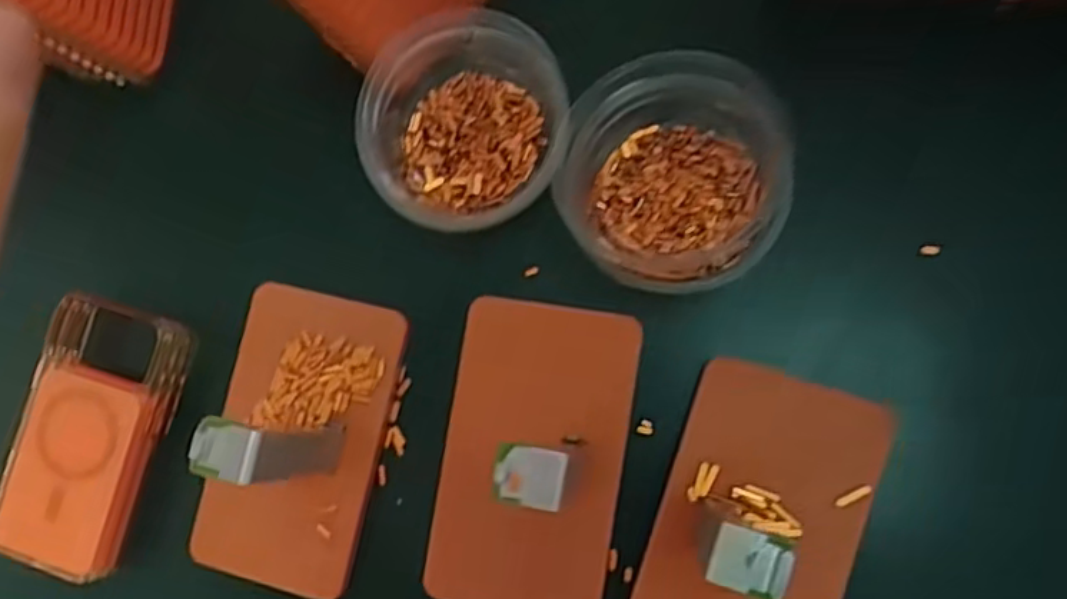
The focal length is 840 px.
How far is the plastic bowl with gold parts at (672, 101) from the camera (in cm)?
44.1
